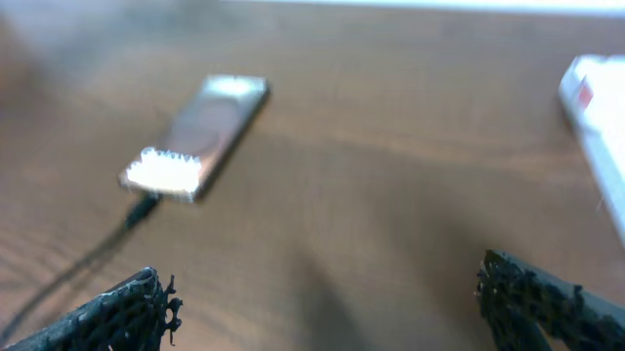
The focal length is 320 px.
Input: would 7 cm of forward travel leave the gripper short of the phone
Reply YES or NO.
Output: YES
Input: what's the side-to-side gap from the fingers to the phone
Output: left 11.5 cm
